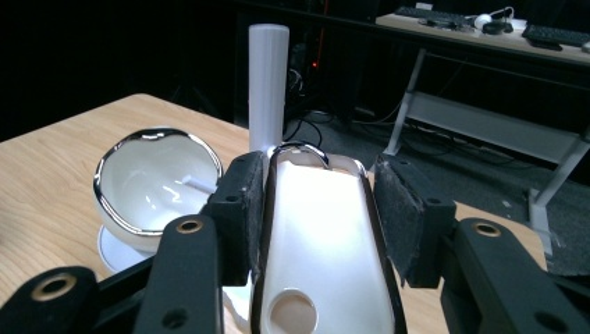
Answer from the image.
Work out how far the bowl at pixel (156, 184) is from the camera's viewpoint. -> I'd say 363 mm.
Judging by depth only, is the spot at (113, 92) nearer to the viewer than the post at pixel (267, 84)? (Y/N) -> N.
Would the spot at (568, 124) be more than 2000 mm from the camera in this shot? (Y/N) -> N.
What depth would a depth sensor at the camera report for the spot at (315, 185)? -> Depth: 103 mm.
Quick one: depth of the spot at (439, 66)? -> Estimated at 1648 mm.
